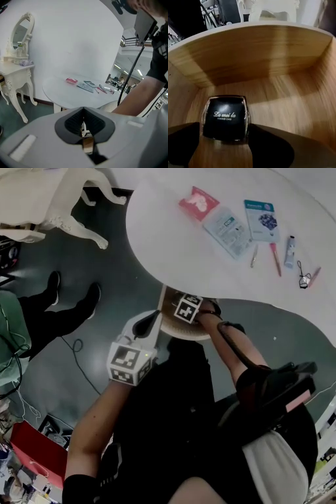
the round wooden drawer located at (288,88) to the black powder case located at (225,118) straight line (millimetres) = 114
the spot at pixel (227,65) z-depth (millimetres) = 97
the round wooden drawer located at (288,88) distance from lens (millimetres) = 134
